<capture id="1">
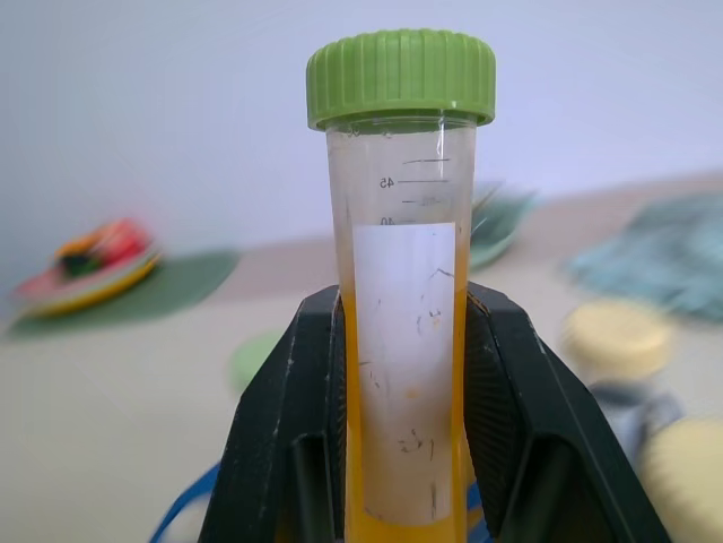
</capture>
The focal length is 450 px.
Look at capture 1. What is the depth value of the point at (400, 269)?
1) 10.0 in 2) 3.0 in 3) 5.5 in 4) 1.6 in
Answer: 2)
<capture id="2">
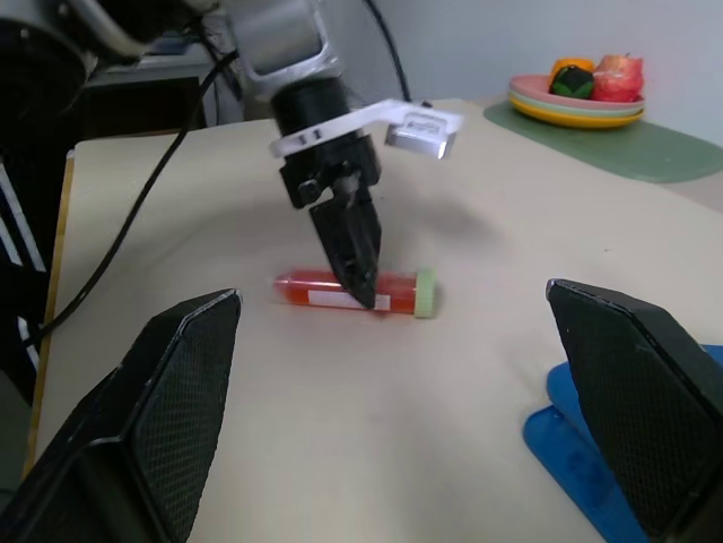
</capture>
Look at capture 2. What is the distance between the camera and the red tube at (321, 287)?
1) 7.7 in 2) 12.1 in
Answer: 2)
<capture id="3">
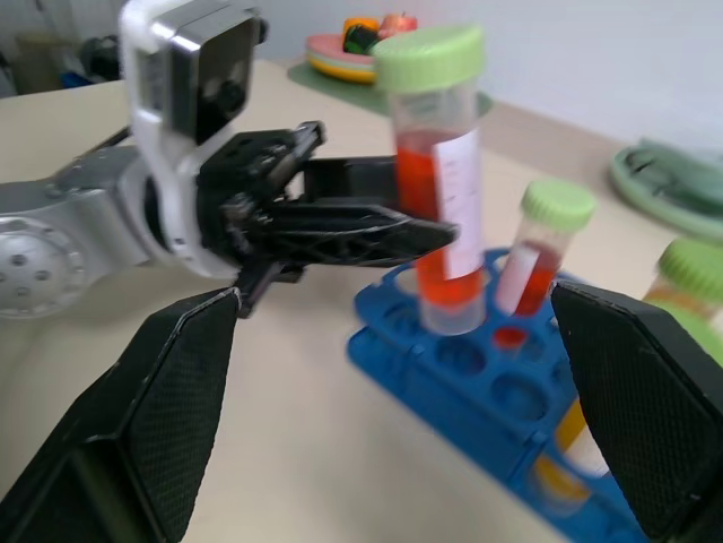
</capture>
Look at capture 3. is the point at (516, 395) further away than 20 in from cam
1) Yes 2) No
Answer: 2)
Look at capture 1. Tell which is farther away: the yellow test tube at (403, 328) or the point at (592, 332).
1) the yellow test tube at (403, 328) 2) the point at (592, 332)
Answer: 2)
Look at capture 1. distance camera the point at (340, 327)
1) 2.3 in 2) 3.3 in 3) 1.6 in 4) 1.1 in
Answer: 2)
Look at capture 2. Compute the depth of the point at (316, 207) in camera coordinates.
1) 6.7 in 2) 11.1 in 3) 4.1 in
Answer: 2)
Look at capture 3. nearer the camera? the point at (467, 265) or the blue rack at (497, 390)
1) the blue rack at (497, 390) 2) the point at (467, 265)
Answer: 2)
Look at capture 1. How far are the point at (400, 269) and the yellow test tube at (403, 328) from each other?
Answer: 0.4 in
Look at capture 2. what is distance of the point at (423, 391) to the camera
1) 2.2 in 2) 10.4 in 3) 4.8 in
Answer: 2)
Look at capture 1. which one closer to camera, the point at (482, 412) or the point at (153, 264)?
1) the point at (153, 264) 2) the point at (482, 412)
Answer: 2)
